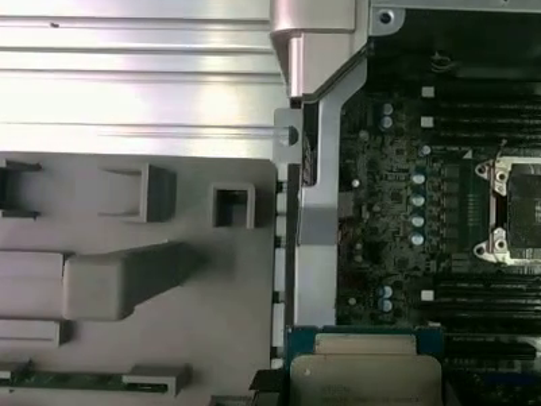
Guess how far point (149, 313) is from the lens.
about 39.2cm
please estimate depth for point (181, 68)
about 39.8cm
Please report the distance between the lens and point (471, 345).
about 35.4cm
Camera-to-point (80, 204) range?
about 39.8cm
What distance is point (37, 300) from the camera at?
about 39.8cm
How far is point (526, 180) from where the picture was taken?
about 35.0cm
Judging from the image, how far is point (149, 313) from point (471, 345)?
about 22.6cm
How far off is point (136, 154) from whoever took this picture?
about 40.0cm
